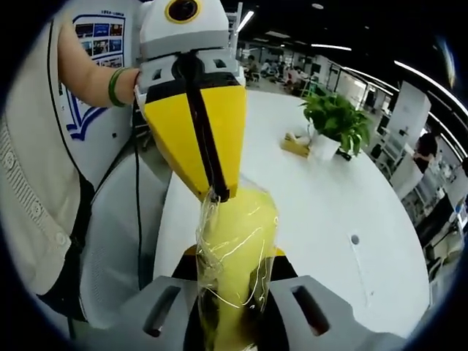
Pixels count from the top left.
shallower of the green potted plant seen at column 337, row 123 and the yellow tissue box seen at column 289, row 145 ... the green potted plant
